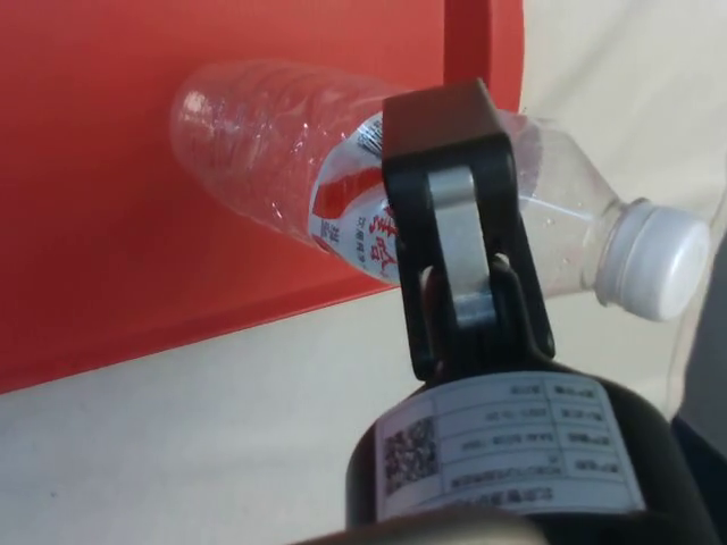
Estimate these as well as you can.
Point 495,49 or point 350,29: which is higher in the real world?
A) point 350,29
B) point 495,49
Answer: B
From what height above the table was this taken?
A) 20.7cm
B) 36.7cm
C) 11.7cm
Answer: B
